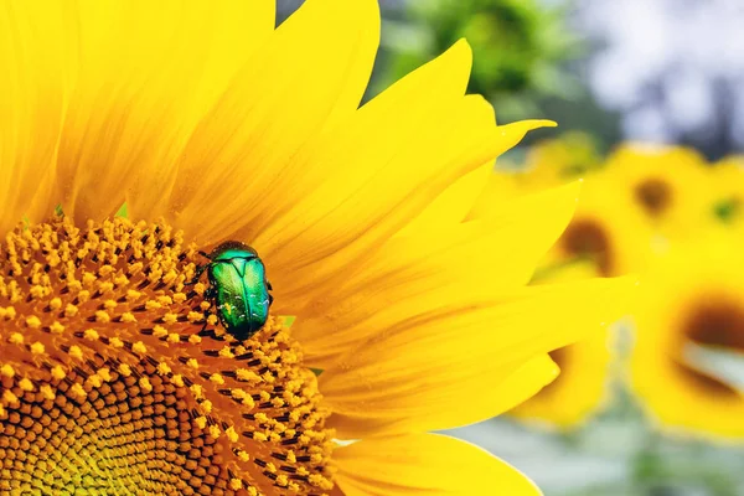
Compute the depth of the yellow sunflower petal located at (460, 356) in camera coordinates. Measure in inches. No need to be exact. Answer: 11
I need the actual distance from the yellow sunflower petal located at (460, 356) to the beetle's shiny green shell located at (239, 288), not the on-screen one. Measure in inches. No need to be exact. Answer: 2
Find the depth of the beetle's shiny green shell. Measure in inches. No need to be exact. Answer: 11
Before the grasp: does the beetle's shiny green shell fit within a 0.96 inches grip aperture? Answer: Yes
